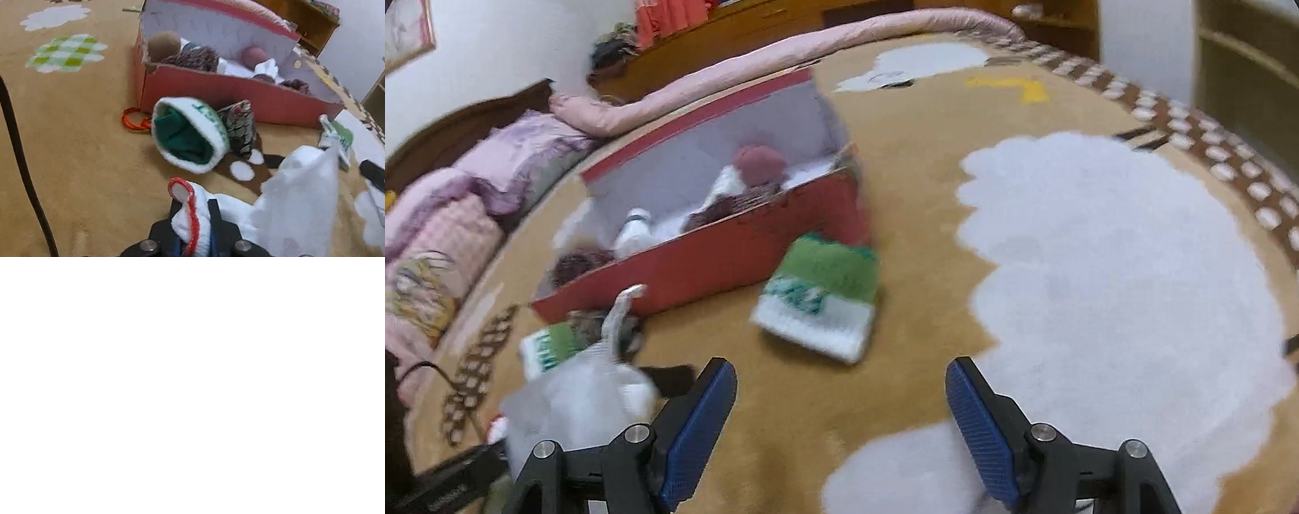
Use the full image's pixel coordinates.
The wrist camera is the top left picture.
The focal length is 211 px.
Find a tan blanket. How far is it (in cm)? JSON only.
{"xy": [80, 157], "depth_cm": 13.2}
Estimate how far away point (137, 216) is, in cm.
12.0
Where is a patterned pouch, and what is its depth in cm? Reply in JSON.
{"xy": [240, 126], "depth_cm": 16.7}
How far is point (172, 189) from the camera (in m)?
0.11
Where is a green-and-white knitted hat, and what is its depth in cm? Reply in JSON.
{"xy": [190, 136], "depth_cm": 14.4}
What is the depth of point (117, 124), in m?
0.16
